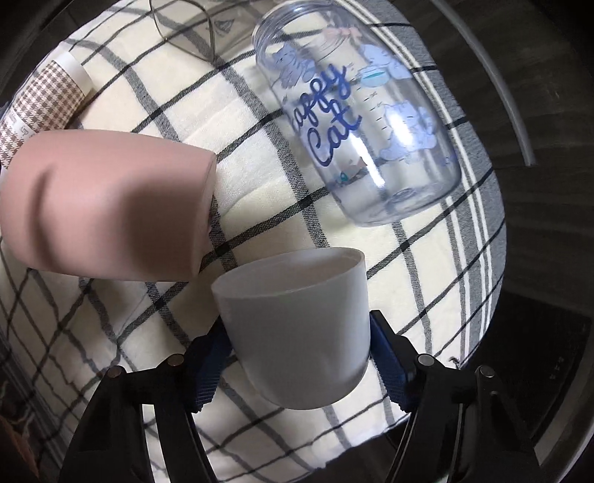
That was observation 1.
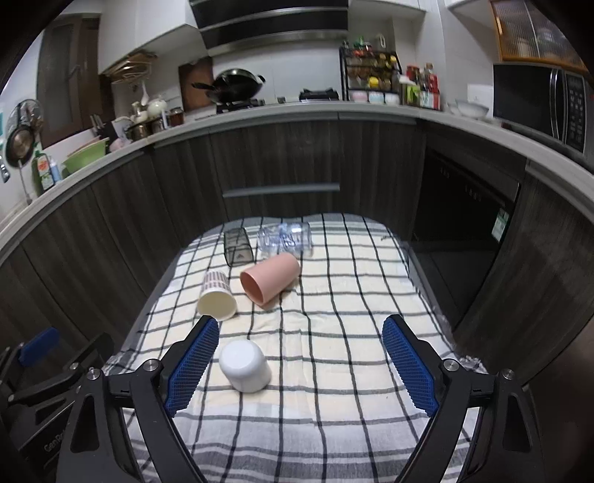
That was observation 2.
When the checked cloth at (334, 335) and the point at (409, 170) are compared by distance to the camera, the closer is the checked cloth at (334, 335).
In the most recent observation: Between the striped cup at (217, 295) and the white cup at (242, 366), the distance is sixteen centimetres.
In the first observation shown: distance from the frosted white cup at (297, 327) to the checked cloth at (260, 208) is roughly eight centimetres
